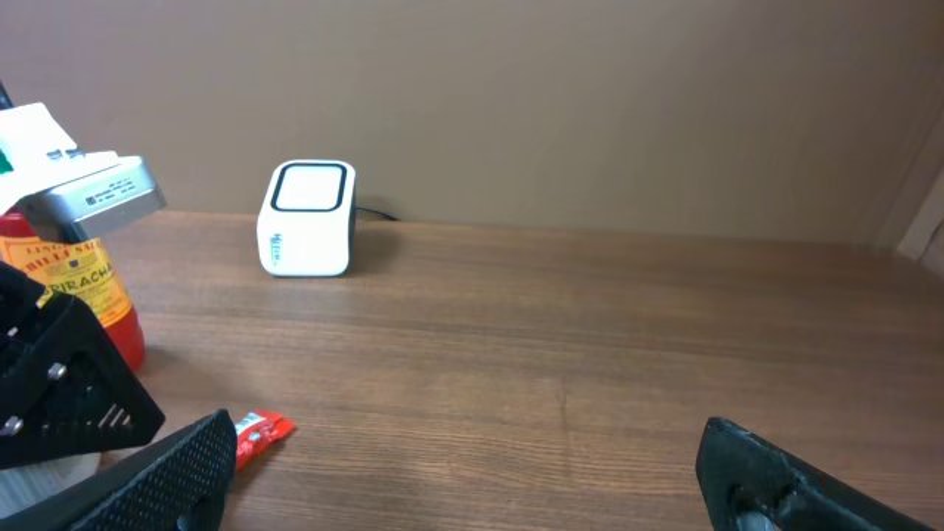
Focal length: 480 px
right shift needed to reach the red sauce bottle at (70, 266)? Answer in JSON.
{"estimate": false}
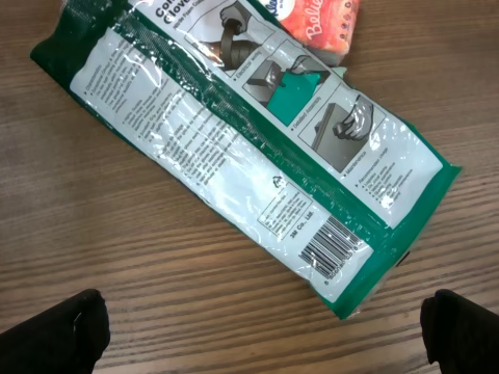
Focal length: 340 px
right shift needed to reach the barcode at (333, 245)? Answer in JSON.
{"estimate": true}
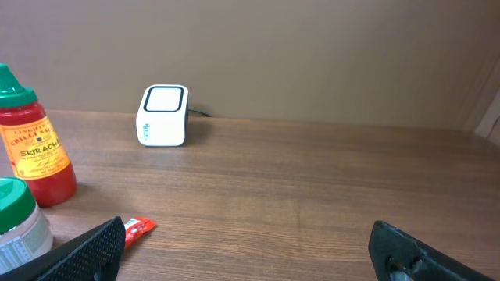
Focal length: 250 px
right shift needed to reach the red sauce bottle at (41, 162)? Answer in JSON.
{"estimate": false}
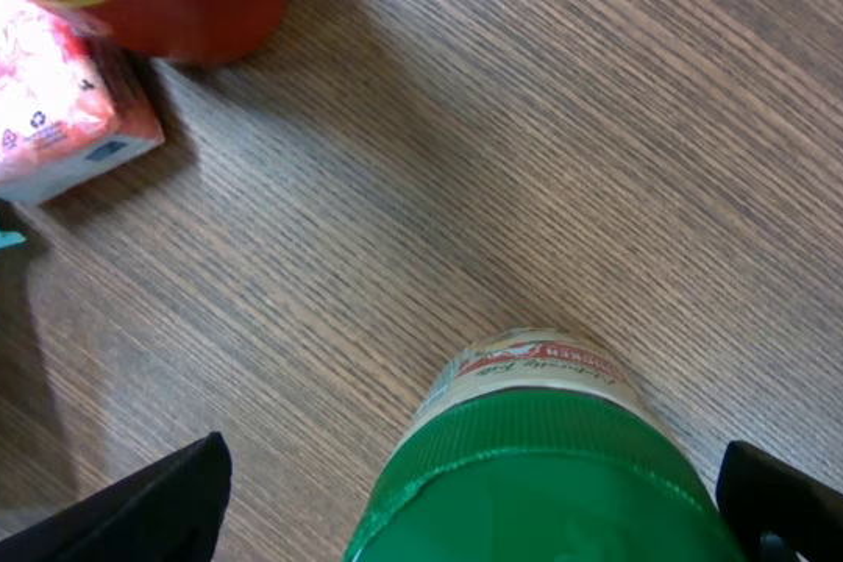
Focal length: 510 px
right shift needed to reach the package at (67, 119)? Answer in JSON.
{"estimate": false}
